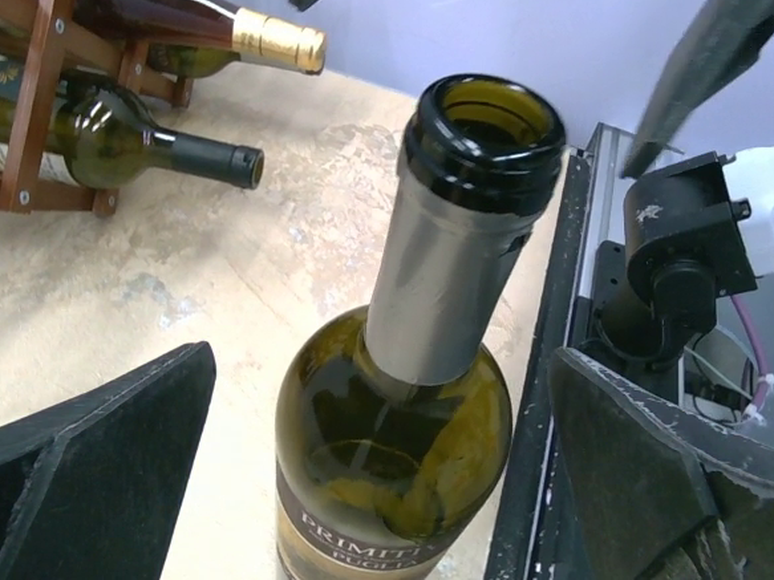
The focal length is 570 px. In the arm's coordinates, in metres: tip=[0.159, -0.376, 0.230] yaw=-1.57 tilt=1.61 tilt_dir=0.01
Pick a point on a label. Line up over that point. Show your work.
Label: at (352, 552)
Going straight down, the gripper lands at: (380, 358)
Error right in the picture: about -0.001 m
Error up in the picture: about -0.029 m
Picture right, in the arm's axes = (cos(yaw), sin(yaw)) = (cos(-1.57), sin(-1.57)) = (0.001, -1.000)
Picture up, in the arm's axes = (-sin(yaw), cos(yaw)) = (1.000, 0.001)
Move = error right * picture right + error up * picture up = -0.001 * (0.001, -1.000) + (-0.029) * (1.000, 0.001) = (-0.029, 0.001) m
Target = tip + move = (0.159, -0.376) + (-0.029, 0.001) = (0.130, -0.375) m
Distance to move = sqrt((-0.029)^2 + 0.001^2) = 0.029 m
Lined up before the move (within 0.02 m)? 0.029 >= 0.02, so no
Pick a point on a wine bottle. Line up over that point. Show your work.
Wine bottle: at (145, 3)
Going straight down, the gripper lands at: (380, 358)
Error right in the picture: about -0.167 m
Error up in the picture: about 0.314 m
Picture right, in the arm's axes = (cos(yaw), sin(yaw)) = (cos(-1.57), sin(-1.57)) = (0.001, -1.000)
Picture up, in the arm's axes = (-sin(yaw), cos(yaw)) = (1.000, 0.001)
Move = error right * picture right + error up * picture up = -0.167 * (0.001, -1.000) + 0.314 * (1.000, 0.001) = (0.314, 0.167) m
Target = tip + move = (0.159, -0.376) + (0.314, 0.167) = (0.473, -0.209) m
Distance to move = sqrt(0.314^2 + 0.167^2) = 0.356 m
Lined up before the move (within 0.02 m)? 0.356 >= 0.02, so no
